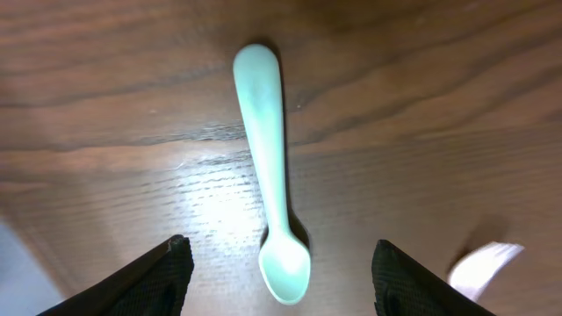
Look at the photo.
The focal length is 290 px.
1. If the hand keeps moving straight where it points, how far until the fingertips are level with the pale green spoon?
2.6 inches.
